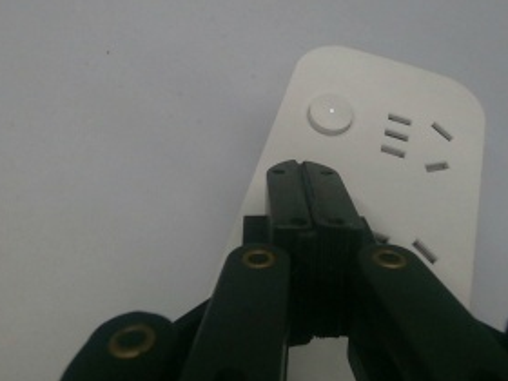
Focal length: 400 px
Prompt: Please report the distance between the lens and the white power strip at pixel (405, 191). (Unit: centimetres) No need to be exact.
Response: roughly 12 centimetres

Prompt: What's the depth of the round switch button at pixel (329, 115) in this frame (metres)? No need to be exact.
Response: roughly 0.12 metres

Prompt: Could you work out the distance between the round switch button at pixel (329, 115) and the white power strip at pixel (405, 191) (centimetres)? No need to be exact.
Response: roughly 3 centimetres

